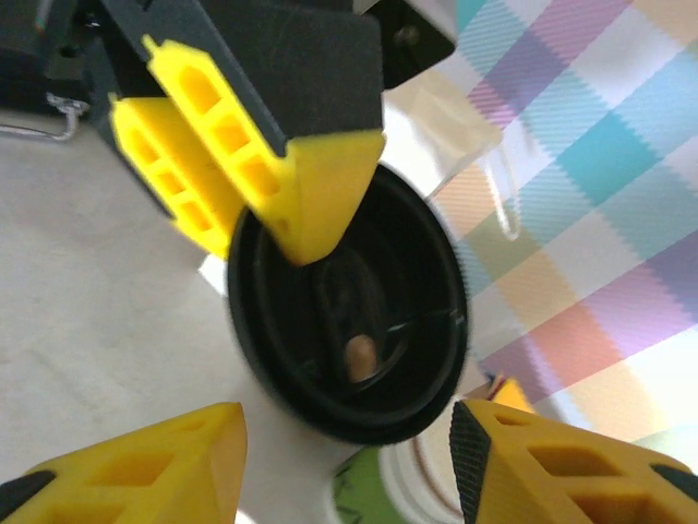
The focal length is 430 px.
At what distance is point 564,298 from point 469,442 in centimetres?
57.2

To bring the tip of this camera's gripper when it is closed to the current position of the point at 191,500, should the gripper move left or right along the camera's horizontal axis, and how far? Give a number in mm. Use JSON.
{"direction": "left", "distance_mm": 24}

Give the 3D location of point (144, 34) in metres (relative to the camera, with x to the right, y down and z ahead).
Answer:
(-0.043, -0.049, 0.091)

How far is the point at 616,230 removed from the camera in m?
0.537

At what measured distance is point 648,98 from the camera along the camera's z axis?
1.666ft

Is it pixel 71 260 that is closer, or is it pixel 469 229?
pixel 71 260

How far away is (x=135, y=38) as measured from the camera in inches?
3.65

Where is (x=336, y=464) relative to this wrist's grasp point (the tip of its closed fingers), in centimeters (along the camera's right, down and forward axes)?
(-0.9, 15.5, 31.1)

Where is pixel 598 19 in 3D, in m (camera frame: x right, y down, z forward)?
(0.325, -0.312, 0.542)

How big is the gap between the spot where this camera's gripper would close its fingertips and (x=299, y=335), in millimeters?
38

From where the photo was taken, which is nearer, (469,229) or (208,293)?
(208,293)

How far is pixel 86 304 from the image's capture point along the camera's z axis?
35.9 centimetres

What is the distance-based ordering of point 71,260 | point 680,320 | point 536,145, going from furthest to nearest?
point 536,145
point 680,320
point 71,260

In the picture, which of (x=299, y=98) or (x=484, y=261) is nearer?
(x=299, y=98)

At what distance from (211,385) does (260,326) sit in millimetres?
304

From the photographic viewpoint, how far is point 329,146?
99mm

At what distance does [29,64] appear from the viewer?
0.397m

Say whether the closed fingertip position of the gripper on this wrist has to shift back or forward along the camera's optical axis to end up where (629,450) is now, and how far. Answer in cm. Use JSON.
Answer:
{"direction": "back", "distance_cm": 2.6}

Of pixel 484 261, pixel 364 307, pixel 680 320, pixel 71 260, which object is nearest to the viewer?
pixel 364 307

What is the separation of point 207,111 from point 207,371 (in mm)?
328

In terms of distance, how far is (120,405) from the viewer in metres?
0.328

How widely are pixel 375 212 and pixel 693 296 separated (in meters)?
0.513

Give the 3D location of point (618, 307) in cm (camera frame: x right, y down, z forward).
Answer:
(34.8, 5.5, 53.7)

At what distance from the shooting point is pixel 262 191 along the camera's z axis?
0.106 m

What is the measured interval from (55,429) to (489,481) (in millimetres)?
327

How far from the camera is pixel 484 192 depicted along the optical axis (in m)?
0.659

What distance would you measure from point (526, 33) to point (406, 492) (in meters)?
0.617
